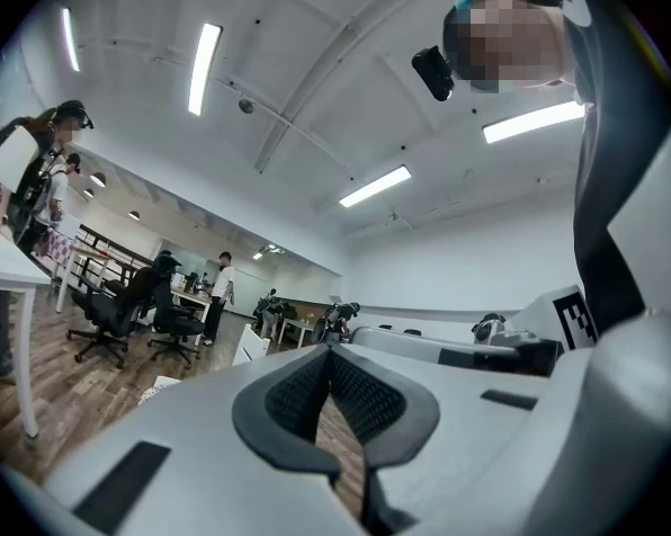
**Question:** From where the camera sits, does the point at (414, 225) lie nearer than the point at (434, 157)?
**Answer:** no

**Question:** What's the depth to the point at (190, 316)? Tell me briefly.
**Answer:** The camera depth at the point at (190, 316) is 6.0 feet.

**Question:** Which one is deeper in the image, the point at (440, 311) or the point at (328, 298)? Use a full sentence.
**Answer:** Of the point at (328, 298) and the point at (440, 311), the more distant from the viewpoint is the point at (328, 298).

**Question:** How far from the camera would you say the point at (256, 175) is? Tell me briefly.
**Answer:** The point at (256, 175) is at a depth of 9.8 feet.

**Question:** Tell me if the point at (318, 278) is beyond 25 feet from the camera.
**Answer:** no

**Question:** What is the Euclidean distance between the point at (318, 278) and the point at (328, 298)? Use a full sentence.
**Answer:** Measured point to point, the point at (318, 278) and the point at (328, 298) are 2.8 feet apart.

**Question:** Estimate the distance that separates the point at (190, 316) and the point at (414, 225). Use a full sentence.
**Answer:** Measured point to point, the point at (190, 316) and the point at (414, 225) are 13.7 feet apart.

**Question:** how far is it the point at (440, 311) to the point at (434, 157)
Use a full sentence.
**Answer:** The actual distance between the point at (440, 311) and the point at (434, 157) is close to 7.8 feet.

